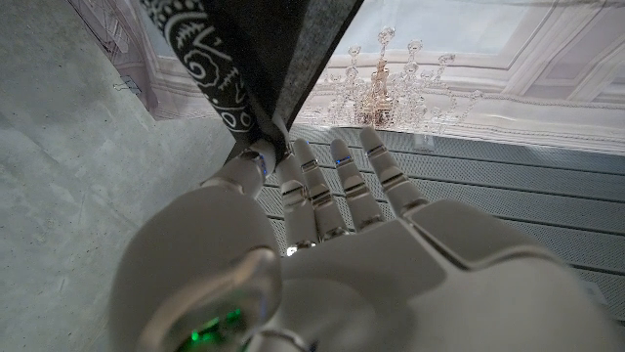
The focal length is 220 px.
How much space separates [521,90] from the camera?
376 mm

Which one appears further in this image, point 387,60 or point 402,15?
point 387,60

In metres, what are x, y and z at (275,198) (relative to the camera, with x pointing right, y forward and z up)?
(-0.188, 1.276, -0.087)

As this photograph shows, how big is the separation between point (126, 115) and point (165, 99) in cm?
31.1

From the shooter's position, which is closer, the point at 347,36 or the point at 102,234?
the point at 347,36

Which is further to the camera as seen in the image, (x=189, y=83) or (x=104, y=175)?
(x=104, y=175)

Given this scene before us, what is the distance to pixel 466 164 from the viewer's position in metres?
1.40

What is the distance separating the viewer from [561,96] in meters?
0.37

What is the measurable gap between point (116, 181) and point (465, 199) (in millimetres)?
1662

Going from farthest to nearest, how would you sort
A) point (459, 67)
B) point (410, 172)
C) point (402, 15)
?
1. point (410, 172)
2. point (459, 67)
3. point (402, 15)

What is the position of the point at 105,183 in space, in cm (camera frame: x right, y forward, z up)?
(-68.8, 74.1, -0.5)

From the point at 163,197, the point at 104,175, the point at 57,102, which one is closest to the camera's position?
the point at 57,102

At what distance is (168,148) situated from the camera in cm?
98.9

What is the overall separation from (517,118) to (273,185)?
3.628 feet

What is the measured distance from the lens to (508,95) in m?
0.39

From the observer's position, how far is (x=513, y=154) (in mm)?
1415

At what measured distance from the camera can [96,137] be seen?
700mm

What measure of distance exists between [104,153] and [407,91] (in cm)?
93.2

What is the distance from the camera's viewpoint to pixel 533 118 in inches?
16.04

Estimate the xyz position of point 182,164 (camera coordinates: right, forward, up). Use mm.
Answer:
(-628, 1085, 78)

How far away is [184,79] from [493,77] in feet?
2.09

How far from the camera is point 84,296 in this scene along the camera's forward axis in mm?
711

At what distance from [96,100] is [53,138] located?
0.16 metres
